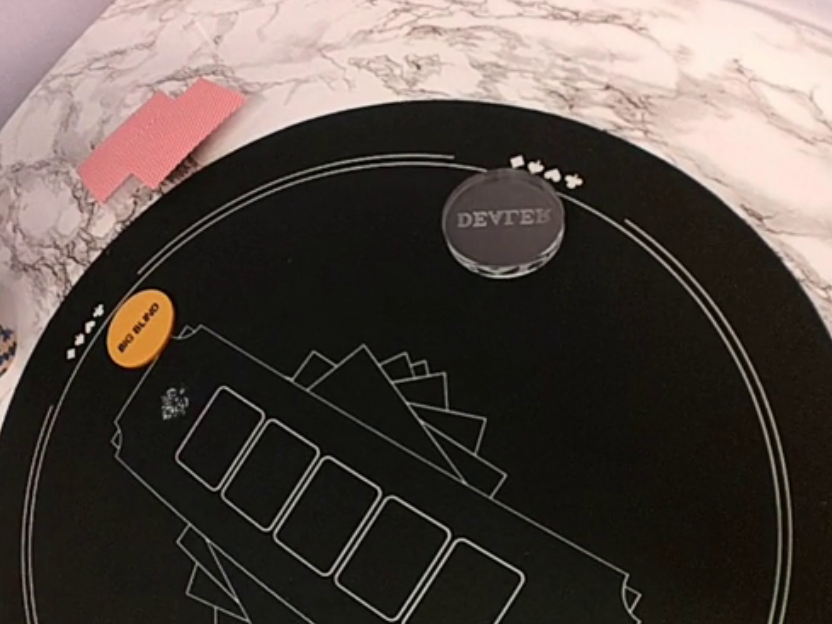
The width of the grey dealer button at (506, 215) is 59mm.
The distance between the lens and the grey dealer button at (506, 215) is 276mm.
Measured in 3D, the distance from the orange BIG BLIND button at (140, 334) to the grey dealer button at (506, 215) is 211mm.
